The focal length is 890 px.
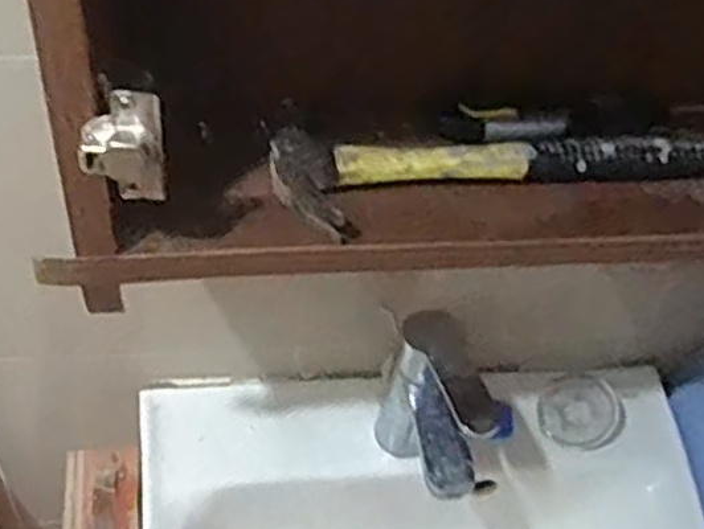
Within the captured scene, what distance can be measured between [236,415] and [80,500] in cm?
17.9

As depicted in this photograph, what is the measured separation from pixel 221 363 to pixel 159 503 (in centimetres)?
14.2

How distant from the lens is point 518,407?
813 mm

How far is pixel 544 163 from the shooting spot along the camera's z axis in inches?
21.32

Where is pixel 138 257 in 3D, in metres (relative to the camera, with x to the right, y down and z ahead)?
(-0.118, -0.004, 0.484)

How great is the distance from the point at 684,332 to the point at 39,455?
24.88 inches

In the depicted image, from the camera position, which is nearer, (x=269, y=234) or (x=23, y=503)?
(x=269, y=234)

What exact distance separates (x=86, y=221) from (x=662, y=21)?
0.421m

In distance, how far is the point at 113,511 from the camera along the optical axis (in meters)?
0.806

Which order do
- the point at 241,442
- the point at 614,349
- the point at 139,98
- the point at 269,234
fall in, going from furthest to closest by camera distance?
1. the point at 614,349
2. the point at 241,442
3. the point at 269,234
4. the point at 139,98

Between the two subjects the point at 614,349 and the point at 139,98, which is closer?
the point at 139,98

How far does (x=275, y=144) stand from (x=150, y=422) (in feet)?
1.117

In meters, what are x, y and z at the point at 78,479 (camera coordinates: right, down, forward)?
(-0.260, 0.204, 0.807)

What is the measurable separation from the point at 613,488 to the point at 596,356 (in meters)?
0.120

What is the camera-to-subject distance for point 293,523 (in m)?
0.828

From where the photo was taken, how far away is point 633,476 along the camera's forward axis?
802mm

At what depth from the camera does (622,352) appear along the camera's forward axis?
2.767 feet

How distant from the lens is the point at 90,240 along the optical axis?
1.542 ft

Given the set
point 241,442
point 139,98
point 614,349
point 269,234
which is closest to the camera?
point 139,98

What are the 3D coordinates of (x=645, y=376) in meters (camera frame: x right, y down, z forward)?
(0.258, 0.103, 0.832)

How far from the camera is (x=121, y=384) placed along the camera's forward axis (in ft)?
2.678

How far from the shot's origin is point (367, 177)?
0.525m

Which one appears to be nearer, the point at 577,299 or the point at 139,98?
the point at 139,98
